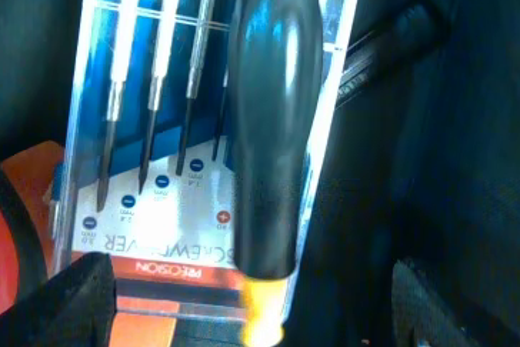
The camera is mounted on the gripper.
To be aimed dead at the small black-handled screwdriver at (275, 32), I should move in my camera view up.
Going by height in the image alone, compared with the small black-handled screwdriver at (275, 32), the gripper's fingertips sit lower.
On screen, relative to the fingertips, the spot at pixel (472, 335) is lower.
